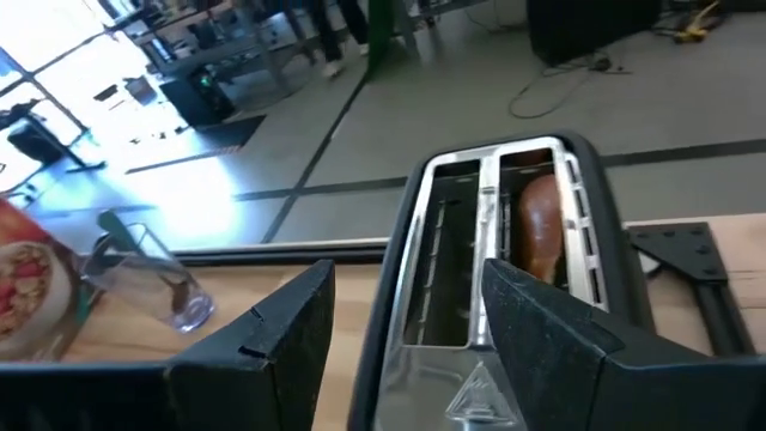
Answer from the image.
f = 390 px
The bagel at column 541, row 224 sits 5.0 inches from the gripper's fingertips.
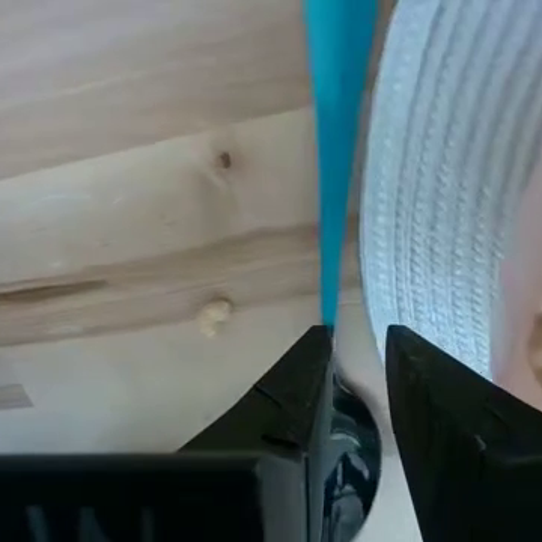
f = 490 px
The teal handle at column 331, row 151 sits 2.3 inches from the gripper's fingertips.
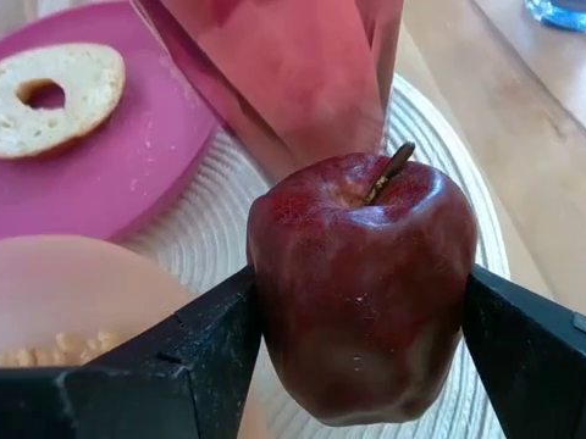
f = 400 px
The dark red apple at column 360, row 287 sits 1.2 inches from the gripper's fingertips.
